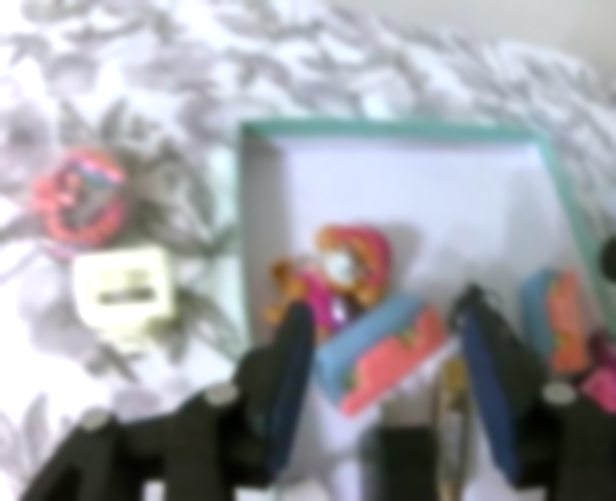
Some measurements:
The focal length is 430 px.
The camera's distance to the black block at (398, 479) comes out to 17.0 centimeters.
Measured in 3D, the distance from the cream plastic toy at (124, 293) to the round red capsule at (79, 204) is 6.1 centimeters.
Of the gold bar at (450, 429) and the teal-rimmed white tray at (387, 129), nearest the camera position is the gold bar.
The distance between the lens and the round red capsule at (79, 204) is 22.1 centimeters.
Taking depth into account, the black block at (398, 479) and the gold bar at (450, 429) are 4.6 centimeters apart.
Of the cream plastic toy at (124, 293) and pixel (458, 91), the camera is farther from pixel (458, 91).
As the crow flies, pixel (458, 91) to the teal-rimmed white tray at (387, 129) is 11.5 centimeters.
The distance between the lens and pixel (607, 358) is 22.7 centimeters.
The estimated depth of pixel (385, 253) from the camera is 22.1 centimeters.
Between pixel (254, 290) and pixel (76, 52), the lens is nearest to pixel (254, 290).
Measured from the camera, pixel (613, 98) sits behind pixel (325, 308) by 24.1 centimeters.
